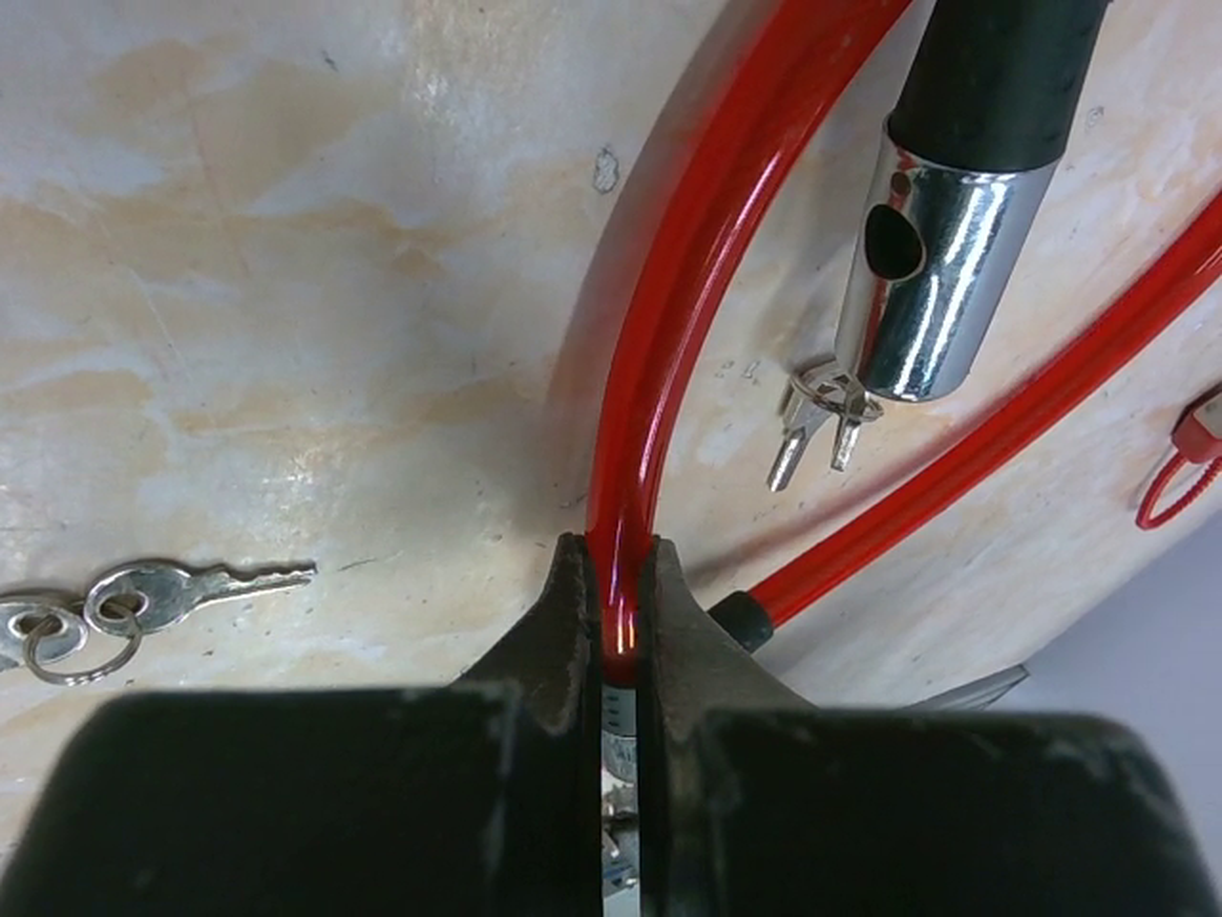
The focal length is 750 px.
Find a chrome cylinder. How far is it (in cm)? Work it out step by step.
Location: (944, 230)
Opposite edges: (858, 252), (1003, 288)
Apparent span = √((1003 − 858)² + (288 − 252)²) = 149 px
Physical span ≈ 2.3 cm
Depth = focal length × physical span ÷ apparent span = 750 × 2.3 ÷ 149 = 11.6 cm
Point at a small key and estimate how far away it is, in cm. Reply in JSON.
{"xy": [163, 591], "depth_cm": 11.3}
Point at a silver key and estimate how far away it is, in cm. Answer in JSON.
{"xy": [23, 612], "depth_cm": 10.4}
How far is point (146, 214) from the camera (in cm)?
7.6
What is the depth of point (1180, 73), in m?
0.14
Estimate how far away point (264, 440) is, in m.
0.10
